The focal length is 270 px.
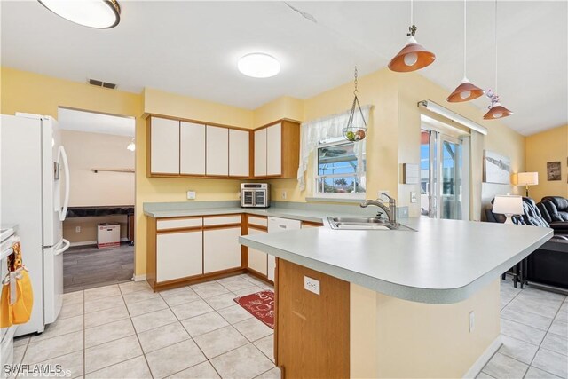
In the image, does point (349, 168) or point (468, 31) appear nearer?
point (468, 31)

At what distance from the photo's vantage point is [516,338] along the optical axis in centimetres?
220

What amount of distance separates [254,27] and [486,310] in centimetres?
276

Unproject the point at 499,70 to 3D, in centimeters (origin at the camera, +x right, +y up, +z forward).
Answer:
(256, 141, 319)

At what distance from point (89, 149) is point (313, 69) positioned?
17.8ft

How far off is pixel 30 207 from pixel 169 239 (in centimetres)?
132

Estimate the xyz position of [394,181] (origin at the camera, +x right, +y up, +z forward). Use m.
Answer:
(1.12, 0.08, 2.73)

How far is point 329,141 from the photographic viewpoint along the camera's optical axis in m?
3.47

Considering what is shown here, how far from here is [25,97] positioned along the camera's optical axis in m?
2.89

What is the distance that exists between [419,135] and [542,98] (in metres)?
3.35

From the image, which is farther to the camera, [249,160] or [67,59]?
[249,160]

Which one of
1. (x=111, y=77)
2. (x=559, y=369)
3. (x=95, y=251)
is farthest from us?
(x=95, y=251)

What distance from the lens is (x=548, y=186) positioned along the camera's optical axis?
6.77m

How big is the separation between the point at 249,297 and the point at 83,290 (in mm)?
2015

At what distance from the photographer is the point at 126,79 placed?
3.10 metres

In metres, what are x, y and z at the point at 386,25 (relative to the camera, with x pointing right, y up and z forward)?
(0.81, 1.30, 2.12)

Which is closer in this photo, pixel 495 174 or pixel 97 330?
pixel 97 330

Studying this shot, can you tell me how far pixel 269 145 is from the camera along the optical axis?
3908mm

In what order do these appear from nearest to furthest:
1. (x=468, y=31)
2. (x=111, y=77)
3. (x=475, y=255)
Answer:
1. (x=475, y=255)
2. (x=468, y=31)
3. (x=111, y=77)

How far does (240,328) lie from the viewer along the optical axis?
232 centimetres

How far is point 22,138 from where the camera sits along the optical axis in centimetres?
212

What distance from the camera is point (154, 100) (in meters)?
3.40

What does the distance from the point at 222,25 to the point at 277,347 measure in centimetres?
237
